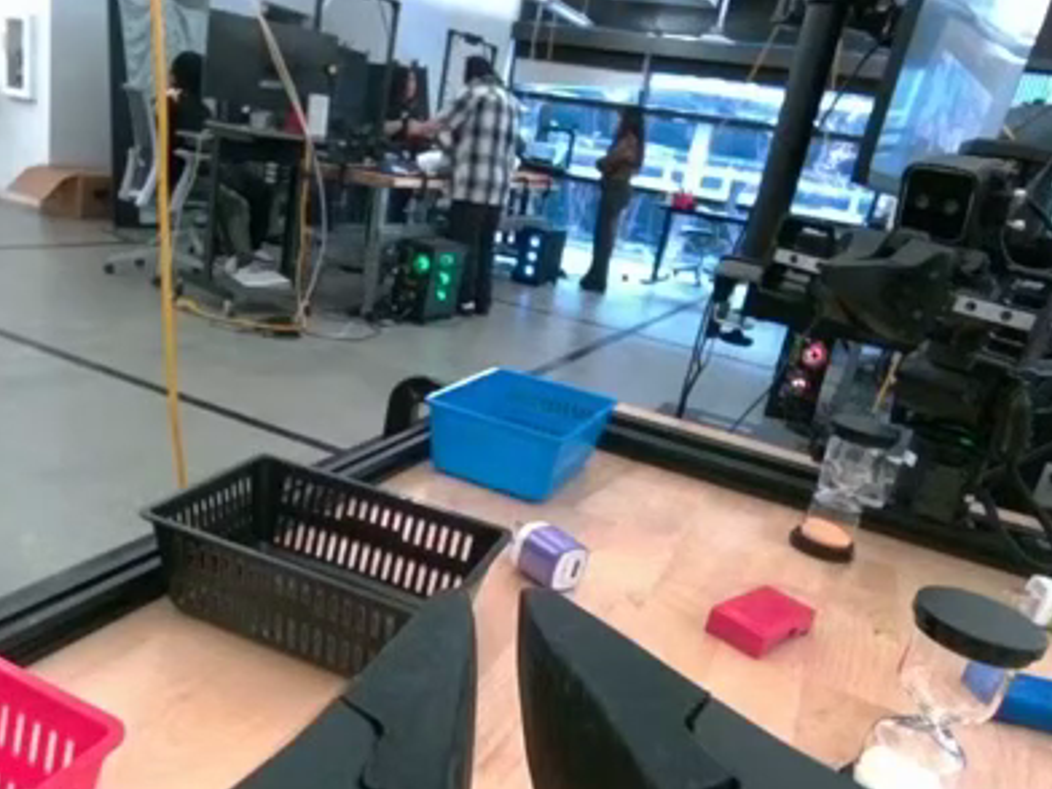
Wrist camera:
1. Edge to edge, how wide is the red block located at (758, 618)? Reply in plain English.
The estimated width of the red block located at (758, 618) is 3.9cm.
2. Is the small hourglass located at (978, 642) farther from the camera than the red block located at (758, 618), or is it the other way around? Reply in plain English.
Looking at the small hourglass located at (978, 642) and the red block located at (758, 618), the one further back is the red block.
